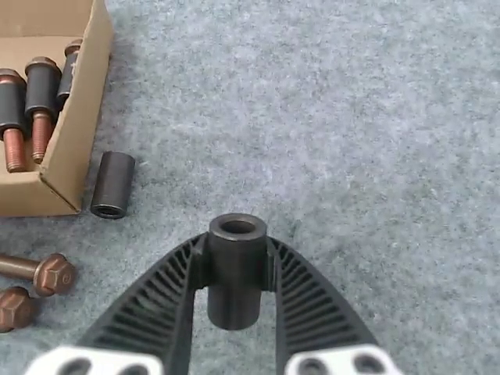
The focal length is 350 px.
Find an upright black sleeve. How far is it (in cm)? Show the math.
Pixel: (235, 281)
Edges: (237, 213), (237, 329)
Size in the image = 329 - 213 = 116 px
True size: about 4.2 cm
Depth = focal length * true size / size in the image = 350 * 4.2 / 116 = 12.7 cm
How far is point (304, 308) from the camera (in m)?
0.095
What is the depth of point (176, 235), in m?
0.213
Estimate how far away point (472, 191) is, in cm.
22.4
